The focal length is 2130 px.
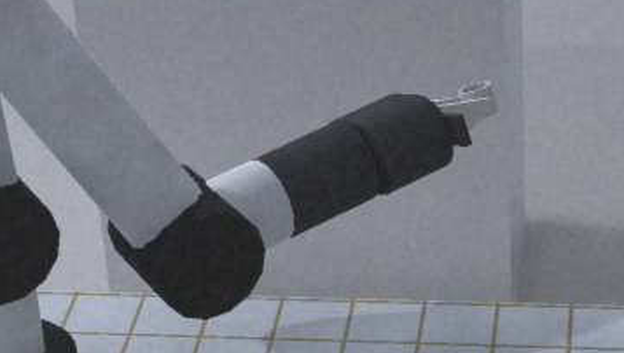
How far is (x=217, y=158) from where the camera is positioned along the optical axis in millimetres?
2607

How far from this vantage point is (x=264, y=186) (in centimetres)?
145.8

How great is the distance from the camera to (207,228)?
1409 millimetres

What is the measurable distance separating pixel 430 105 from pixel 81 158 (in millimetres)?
272

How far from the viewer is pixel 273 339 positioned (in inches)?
59.65

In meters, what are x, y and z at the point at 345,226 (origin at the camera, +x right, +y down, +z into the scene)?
(0.041, 0.061, 2.630)

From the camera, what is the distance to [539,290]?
9.185ft

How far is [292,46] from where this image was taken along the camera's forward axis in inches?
99.13

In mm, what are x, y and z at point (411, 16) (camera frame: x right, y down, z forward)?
(115, -185, 2478)

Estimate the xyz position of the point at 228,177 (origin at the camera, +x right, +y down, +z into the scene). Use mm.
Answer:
(-58, 1, 1464)

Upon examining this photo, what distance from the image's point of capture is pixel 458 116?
4.915 feet

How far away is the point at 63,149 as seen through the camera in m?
1.37

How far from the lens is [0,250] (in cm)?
137.1
